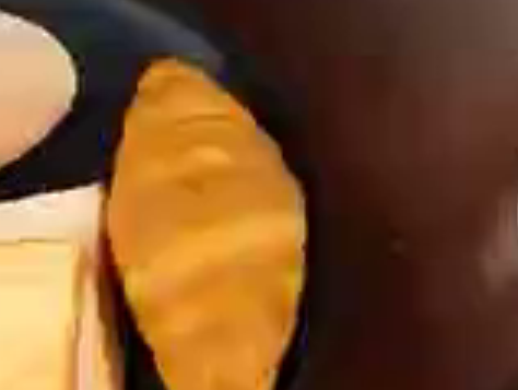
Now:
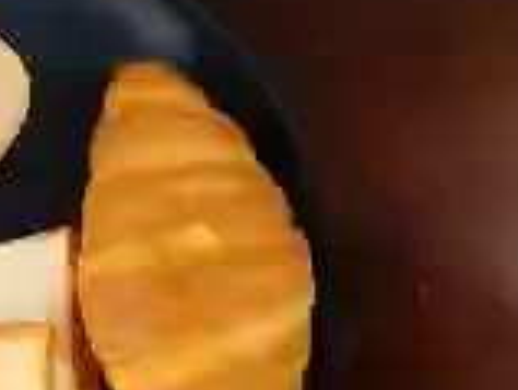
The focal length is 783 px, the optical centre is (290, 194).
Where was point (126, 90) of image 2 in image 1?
[157, 71]
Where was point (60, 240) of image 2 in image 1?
[94, 191]
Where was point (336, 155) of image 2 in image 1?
[323, 146]
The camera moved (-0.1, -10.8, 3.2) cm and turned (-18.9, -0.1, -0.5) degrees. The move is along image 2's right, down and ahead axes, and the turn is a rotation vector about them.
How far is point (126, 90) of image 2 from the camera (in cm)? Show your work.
In image 1: (157, 71)
Lens distortion: small
With the camera's turn undone = (157, 71) rotated by (18.9, 0.1, 0.5) degrees = (145, -221)
Disparity in y = -221 - 90 = -311 px
Pixels from centre = -221 - 194 = -415 px
Depth = (focal length * move down - pixels from centre * move ahead) / disparity = (783 * (-10.8) - (-415) * 3.2) / (-311) = (-8456.4 - (-1328)) / (-311) = -7128.4 / (-311) = 22.9 cm
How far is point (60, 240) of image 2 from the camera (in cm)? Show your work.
In image 1: (94, 191)
Lens distortion: small
With the camera's turn undone = (94, 191) rotated by (18.9, 0.1, 0.5) degrees = (85, -79)
Disparity in y = -79 - 240 = -319 px
Pixels from centre = -79 - 194 = -273 px
Depth = (focal length * move down - pixels from centre * move ahead) / disparity = (783 * (-10.8) - (-273) * 3.2) / (-319) = (-8456.4 - (-873.6)) / (-319) = -7582.8 / (-319) = 23.8 cm
